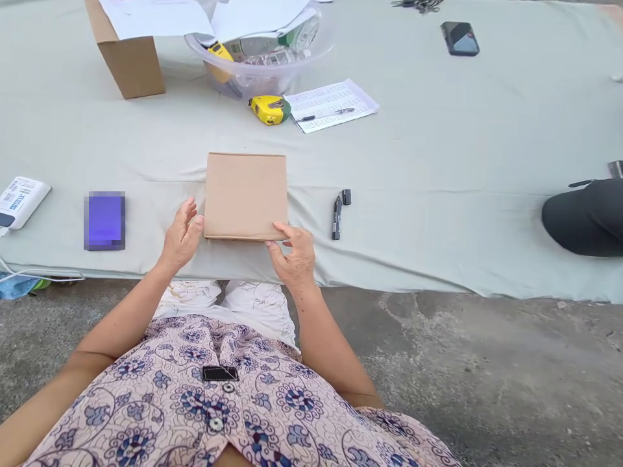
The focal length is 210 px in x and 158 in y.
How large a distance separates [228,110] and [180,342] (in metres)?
0.656

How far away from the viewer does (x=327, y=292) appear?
0.991 m

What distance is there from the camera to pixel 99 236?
0.300m

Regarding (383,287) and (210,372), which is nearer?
(210,372)

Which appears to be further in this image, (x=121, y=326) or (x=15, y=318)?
(x=15, y=318)

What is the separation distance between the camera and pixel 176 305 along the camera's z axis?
36.5 cm

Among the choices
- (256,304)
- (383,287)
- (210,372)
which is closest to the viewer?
(210,372)

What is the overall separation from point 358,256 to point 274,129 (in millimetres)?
444

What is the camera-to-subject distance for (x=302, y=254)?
0.358 m

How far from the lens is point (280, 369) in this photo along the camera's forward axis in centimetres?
25.6

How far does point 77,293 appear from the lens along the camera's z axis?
0.578 metres

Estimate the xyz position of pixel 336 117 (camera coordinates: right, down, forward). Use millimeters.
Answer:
(57, -387, 600)

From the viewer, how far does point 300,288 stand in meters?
0.357

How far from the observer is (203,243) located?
1.311 ft

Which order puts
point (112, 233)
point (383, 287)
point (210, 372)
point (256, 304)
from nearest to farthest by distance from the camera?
point (210, 372), point (112, 233), point (256, 304), point (383, 287)

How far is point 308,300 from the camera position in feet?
1.187

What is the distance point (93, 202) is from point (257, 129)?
45.5 centimetres

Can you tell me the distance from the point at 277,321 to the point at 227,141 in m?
0.559

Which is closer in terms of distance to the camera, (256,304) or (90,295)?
(256,304)

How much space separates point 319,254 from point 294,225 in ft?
0.321

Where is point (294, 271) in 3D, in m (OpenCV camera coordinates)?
(-0.026, 0.079, 0.350)

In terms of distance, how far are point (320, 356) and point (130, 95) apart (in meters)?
0.805

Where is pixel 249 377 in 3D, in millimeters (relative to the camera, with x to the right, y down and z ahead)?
(-61, 203, 219)
